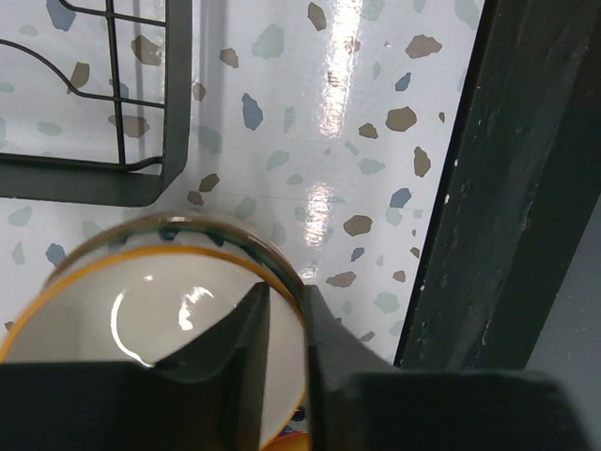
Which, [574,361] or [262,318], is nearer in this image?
[262,318]

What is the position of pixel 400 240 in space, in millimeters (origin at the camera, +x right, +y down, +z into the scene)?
(64, 8, 249)

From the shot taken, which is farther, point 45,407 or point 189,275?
point 189,275

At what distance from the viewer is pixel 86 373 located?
3.3cm

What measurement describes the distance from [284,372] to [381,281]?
0.352 ft

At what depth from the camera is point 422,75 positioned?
0.695 ft

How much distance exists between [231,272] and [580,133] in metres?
0.23

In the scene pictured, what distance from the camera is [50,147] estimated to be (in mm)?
198

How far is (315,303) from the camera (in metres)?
0.12

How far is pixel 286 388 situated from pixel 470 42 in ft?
0.71

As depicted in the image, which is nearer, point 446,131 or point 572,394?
point 446,131

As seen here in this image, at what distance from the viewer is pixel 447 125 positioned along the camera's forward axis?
22.4 cm

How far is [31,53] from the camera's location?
0.593 feet

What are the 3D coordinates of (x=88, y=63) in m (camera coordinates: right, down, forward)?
(-0.112, -0.085, 0.186)

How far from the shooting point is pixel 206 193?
219 millimetres

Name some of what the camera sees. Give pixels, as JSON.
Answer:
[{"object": "black wire dish rack", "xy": [142, 182]}]

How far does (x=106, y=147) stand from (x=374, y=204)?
16.1 cm

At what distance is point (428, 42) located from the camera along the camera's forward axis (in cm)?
20.6
